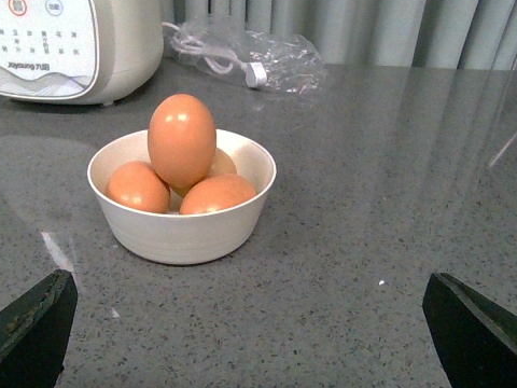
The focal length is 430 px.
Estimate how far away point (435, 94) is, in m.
0.557
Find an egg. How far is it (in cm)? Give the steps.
Position in the image: (136, 186)
Endpoints: (111, 176), (170, 195)
Apparent size = √((170 - 111)² + (195 - 176)²) = 62 px
Real size ≈ 3.9 cm
Distance from the camera = focal length × real size / apparent size = 430 × 3.9 / 62 = 27.0 cm
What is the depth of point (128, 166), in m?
0.281
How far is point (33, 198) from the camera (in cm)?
32.5
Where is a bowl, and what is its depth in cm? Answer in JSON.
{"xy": [171, 238], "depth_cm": 23.9}
